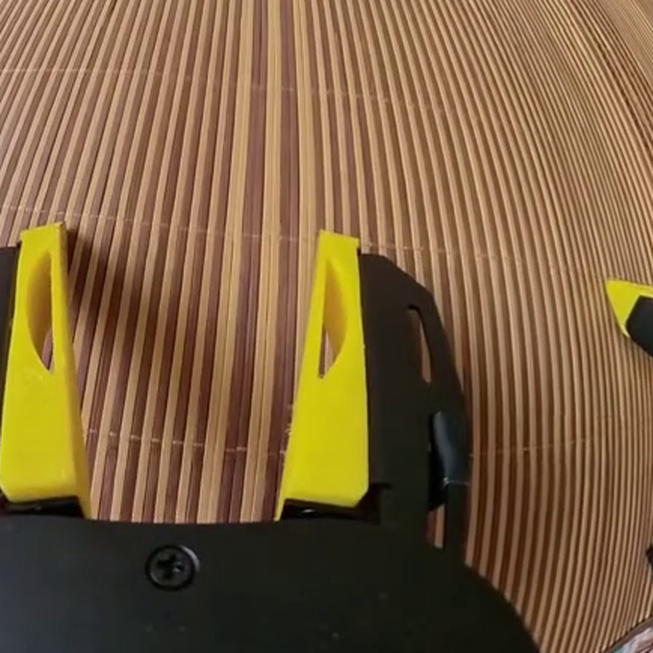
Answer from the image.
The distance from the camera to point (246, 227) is 187 millimetres.
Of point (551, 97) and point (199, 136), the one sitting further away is point (551, 97).
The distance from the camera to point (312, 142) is 207 millimetres.
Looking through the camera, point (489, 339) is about 212 millimetres away.
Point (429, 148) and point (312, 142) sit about 71 millimetres from each other.
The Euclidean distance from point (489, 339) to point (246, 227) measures 131 millimetres.
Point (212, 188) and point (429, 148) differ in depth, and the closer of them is point (212, 188).
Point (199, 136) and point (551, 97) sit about 272 millimetres from each other.
